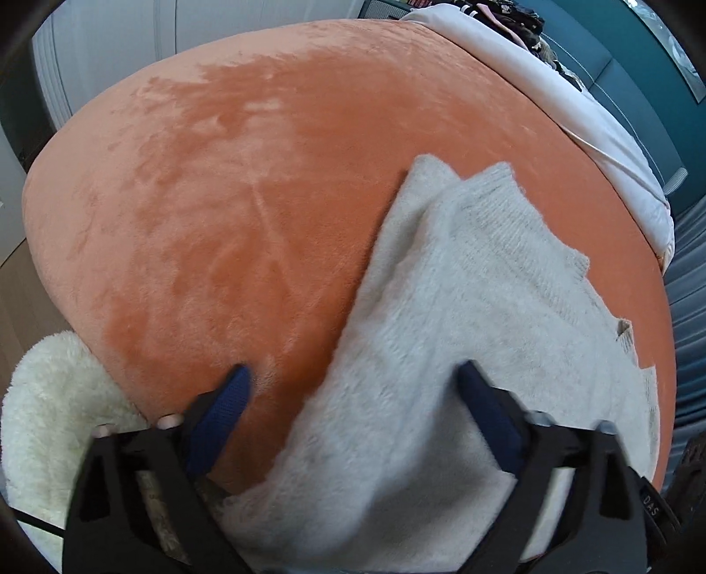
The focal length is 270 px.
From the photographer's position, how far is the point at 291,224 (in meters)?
0.123

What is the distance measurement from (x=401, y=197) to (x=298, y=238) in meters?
0.067

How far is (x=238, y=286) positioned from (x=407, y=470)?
0.105m

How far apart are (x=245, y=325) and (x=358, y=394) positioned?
0.051 m

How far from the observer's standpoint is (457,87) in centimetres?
30.6

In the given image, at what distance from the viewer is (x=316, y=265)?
12.0 centimetres

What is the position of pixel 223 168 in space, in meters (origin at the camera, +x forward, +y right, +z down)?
(0.123, -0.069, -0.064)

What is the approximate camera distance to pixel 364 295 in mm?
121

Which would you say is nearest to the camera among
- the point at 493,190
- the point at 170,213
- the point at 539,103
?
the point at 170,213

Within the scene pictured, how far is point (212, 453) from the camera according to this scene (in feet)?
0.220

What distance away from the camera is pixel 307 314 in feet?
0.363

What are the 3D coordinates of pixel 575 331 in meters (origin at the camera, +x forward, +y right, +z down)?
(0.158, 0.175, 0.034)

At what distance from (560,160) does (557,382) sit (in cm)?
47.1

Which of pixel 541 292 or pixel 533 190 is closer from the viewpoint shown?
pixel 541 292

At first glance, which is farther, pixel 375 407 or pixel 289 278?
pixel 289 278

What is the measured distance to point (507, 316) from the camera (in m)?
0.137

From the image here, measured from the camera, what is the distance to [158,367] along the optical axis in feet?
0.269

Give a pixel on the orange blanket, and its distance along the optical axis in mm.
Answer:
(212, 212), 112 mm

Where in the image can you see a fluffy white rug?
(49, 406)
